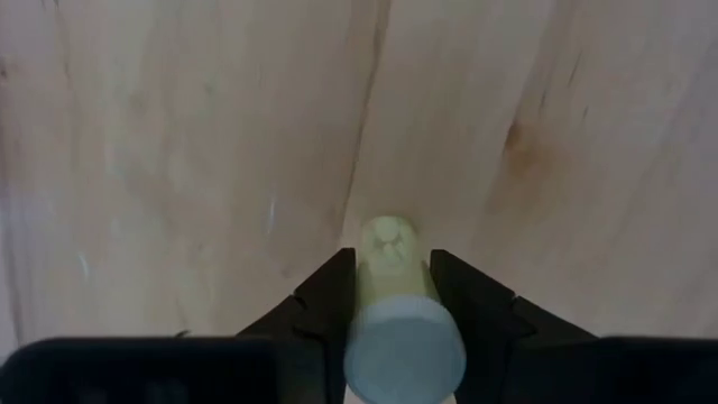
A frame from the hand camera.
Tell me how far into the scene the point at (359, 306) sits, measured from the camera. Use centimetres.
Looks like 8.3 centimetres.
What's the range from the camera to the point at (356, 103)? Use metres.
The camera is 0.126 metres from the point at (356, 103).
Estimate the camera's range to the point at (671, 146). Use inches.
It's 4.8 inches away.
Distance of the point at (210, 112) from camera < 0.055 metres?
no
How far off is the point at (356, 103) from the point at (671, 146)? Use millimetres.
My estimate is 109 millimetres.
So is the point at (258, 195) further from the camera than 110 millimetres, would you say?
yes
